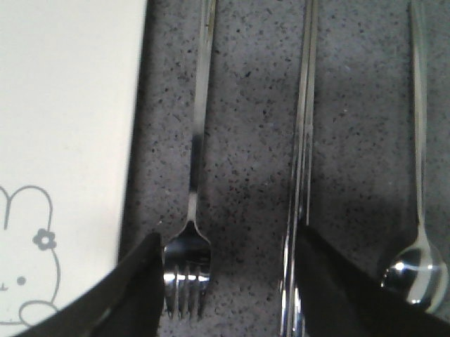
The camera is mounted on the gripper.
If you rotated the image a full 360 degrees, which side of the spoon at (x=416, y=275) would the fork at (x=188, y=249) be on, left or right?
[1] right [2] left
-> 2
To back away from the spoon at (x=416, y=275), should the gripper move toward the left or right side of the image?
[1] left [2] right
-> 1
